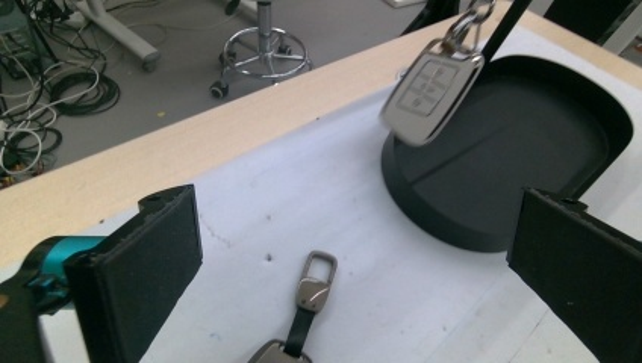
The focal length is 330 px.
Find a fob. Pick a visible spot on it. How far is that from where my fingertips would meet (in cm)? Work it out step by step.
Where the fingertips would meet: pixel (349, 203), depth ≈ 11.4 cm
Fob: pixel (430, 89), depth ≈ 24.9 cm
Ahead = object depth - fingertip depth = 24.9 - 11.4 = 13.5 cm
Right of the fingertips ≈ 7.4 cm
Down from the fingertips ≈ -7.7 cm
Total distance = √(ahead² + right² + down²) = √(13.5² + 7.4² + (-7.7)²) = 17.2 cm
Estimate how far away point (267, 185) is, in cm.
26.7
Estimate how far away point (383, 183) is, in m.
0.28
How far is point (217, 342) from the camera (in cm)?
19.6
